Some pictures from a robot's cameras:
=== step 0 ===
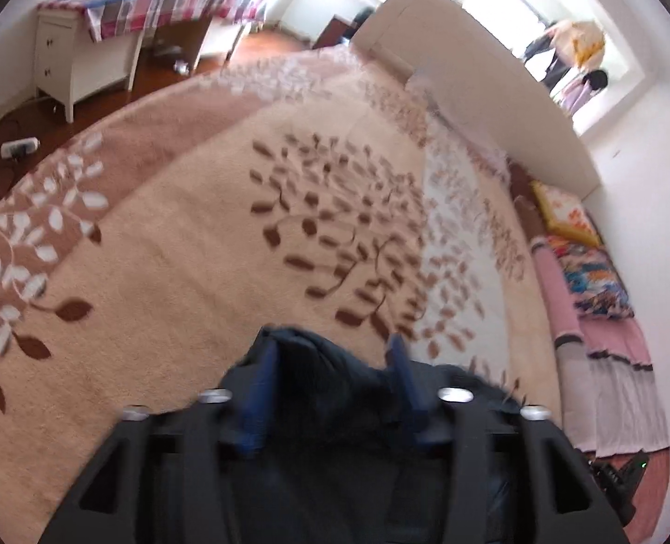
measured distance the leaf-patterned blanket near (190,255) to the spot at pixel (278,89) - 39.8 cm
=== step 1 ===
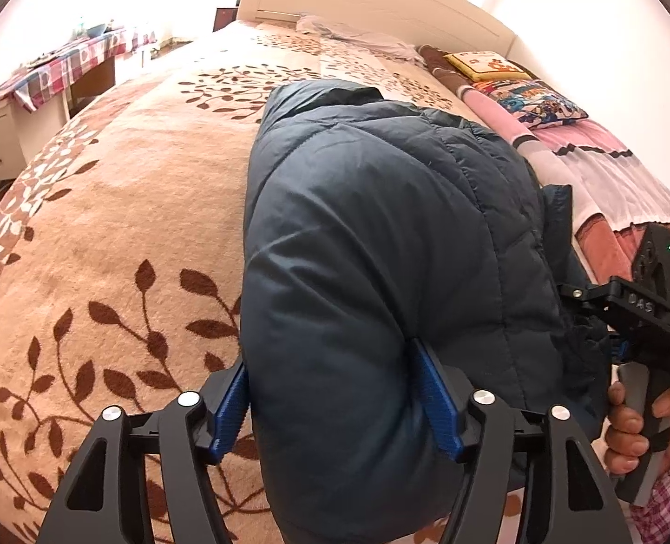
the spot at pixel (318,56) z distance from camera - 68.4 cm
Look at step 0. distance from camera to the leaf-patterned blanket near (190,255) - 21.1 cm
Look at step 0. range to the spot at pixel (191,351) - 17.6 cm
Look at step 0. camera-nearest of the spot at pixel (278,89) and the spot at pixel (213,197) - the spot at pixel (213,197)
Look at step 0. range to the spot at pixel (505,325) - 45.1 cm
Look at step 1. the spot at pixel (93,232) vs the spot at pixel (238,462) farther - the spot at pixel (93,232)
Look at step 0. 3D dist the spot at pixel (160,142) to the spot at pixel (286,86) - 32.4 cm
